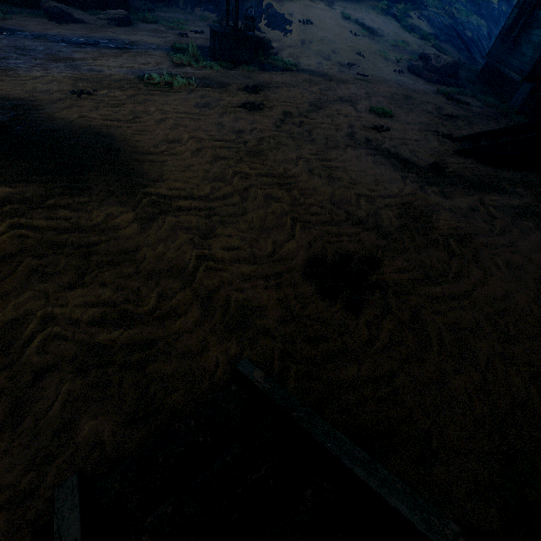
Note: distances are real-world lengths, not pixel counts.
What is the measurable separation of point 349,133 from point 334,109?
1512mm

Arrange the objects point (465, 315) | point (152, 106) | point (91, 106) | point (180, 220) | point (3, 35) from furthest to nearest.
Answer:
point (3, 35), point (152, 106), point (91, 106), point (180, 220), point (465, 315)

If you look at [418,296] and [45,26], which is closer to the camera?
[418,296]

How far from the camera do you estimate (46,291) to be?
2393 mm

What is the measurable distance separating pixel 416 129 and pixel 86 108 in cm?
768

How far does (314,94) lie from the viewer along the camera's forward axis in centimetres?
809

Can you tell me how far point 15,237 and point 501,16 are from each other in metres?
43.6

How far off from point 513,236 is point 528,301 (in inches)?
52.7

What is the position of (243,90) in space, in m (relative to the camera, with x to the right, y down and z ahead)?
(-0.74, -4.88, 7.31)

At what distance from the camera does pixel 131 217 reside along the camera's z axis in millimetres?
3184

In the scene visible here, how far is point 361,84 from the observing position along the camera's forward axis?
1033 centimetres

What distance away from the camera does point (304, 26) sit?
15.2 meters

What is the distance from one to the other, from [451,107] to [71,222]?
12.1m

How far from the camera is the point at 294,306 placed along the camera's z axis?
267cm

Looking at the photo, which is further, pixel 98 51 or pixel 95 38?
pixel 95 38

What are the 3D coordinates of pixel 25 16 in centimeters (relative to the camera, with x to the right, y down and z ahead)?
(-900, -935, 995)

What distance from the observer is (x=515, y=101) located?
10.8m

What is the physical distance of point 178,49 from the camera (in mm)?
9883

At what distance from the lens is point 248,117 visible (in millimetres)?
6059

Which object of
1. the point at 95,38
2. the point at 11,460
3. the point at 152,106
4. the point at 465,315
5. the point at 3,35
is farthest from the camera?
the point at 95,38

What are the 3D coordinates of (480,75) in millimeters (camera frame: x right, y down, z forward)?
(12619, -11705, 16250)

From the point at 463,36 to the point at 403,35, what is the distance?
377 inches
